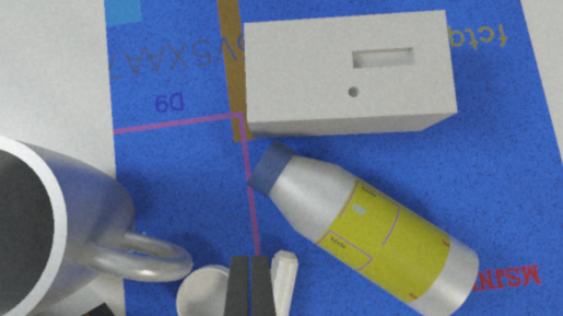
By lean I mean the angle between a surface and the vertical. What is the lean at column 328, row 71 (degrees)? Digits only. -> 90
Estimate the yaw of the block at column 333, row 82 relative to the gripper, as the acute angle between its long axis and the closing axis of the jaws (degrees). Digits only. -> 2
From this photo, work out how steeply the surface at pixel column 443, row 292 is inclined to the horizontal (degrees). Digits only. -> 19
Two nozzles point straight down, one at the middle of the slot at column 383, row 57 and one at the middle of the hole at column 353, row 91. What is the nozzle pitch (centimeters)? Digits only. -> 2
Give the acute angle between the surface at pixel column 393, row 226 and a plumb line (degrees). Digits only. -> 71
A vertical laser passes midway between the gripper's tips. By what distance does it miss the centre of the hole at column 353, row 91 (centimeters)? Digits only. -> 9
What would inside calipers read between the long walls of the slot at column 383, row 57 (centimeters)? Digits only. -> 1
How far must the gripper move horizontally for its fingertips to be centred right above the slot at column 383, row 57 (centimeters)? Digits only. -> 11
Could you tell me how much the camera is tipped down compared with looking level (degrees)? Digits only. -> 83
